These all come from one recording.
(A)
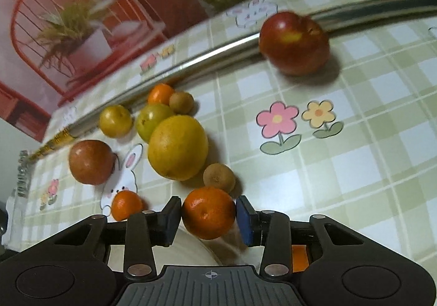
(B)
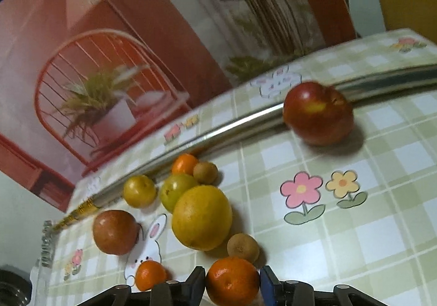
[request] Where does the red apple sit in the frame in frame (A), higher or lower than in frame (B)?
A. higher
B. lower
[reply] A
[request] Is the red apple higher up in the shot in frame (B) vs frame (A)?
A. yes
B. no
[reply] B
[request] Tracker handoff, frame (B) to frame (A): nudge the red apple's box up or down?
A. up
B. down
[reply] A
